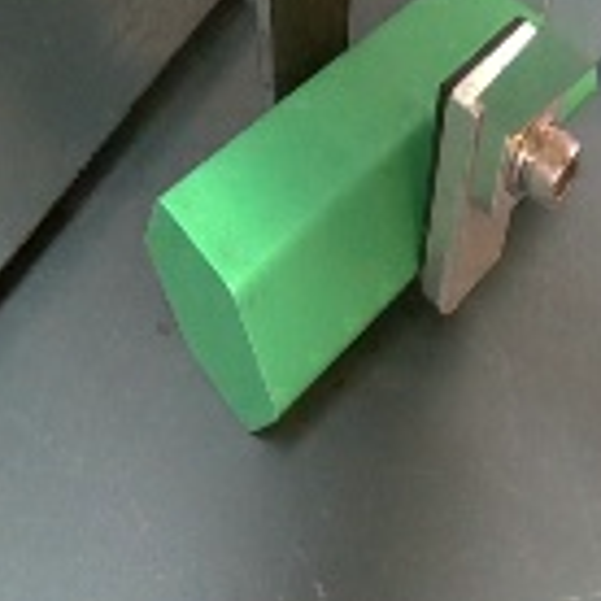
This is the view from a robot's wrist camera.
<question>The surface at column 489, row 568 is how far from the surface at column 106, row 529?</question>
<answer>~7.2cm</answer>
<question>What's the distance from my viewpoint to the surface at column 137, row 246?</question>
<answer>~16.3cm</answer>
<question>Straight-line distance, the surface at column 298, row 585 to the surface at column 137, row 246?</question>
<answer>~7.3cm</answer>
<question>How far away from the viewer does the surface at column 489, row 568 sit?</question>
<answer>~12.4cm</answer>
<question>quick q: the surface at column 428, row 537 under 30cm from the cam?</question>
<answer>Yep</answer>
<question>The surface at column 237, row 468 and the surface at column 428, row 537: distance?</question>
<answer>~3.9cm</answer>
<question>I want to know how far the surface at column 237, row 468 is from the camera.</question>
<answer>~13.5cm</answer>
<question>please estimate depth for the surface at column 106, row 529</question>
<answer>~13.0cm</answer>
